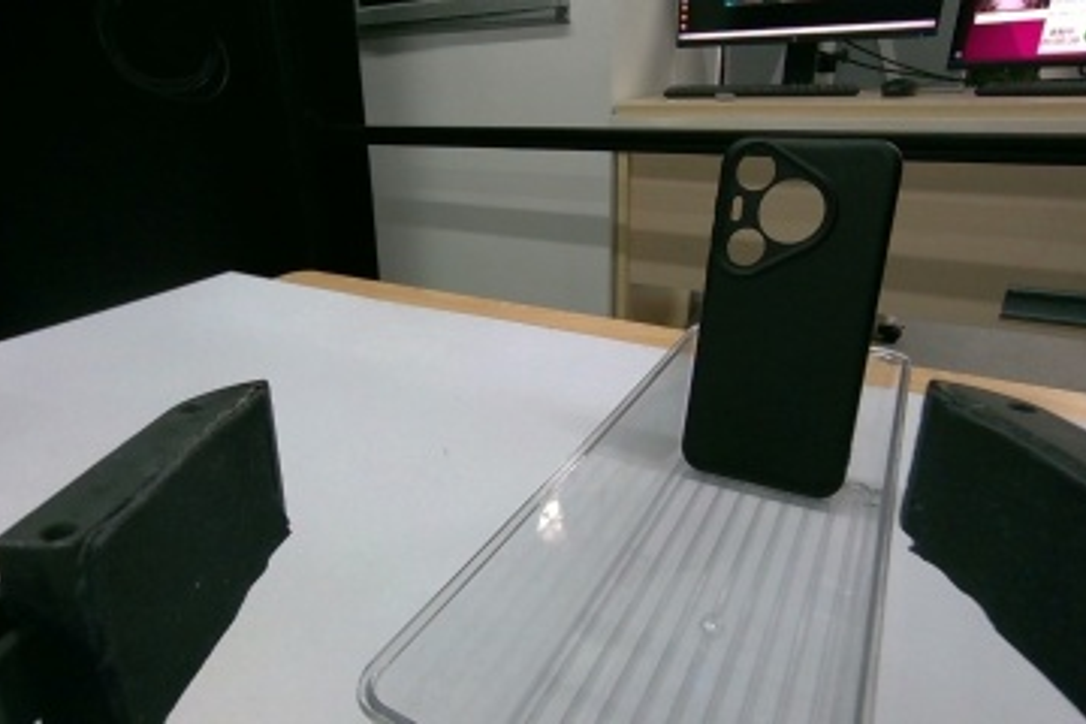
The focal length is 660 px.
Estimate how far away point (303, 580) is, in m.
0.278
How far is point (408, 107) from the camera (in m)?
1.734
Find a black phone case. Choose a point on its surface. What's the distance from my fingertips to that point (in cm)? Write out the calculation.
Where the fingertips would meet: pixel (584, 399), depth ≈ 11.2 cm
Black phone case: pixel (794, 276), depth ≈ 30.1 cm
Ahead = object depth - fingertip depth = 30.1 - 11.2 = 18.9 cm
Right of the fingertips ≈ 11.2 cm
Down from the fingertips ≈ -4.6 cm
Straight-line distance = sqrt(ahead^2 + right^2 + down^2) = sqrt(18.9^2 + 11.2^2 + (-4.6)^2) = 22.4 cm
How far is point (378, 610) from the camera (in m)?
0.260
